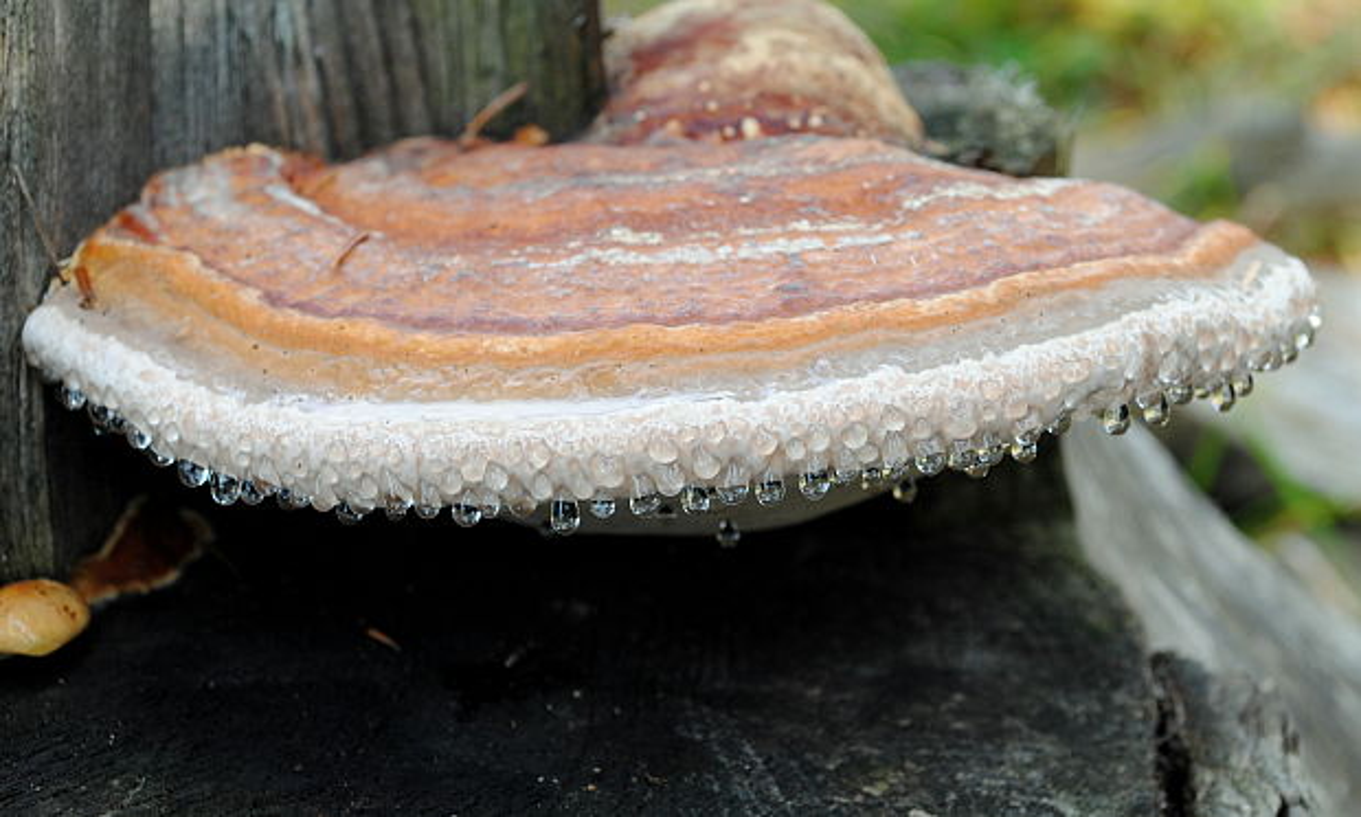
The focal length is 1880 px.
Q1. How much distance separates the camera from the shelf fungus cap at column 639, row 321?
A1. 8 inches.

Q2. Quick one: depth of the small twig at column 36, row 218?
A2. 10 inches.

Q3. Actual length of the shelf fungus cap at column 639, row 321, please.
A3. 6 inches.

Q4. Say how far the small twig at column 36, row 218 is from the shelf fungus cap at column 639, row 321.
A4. 4 inches.

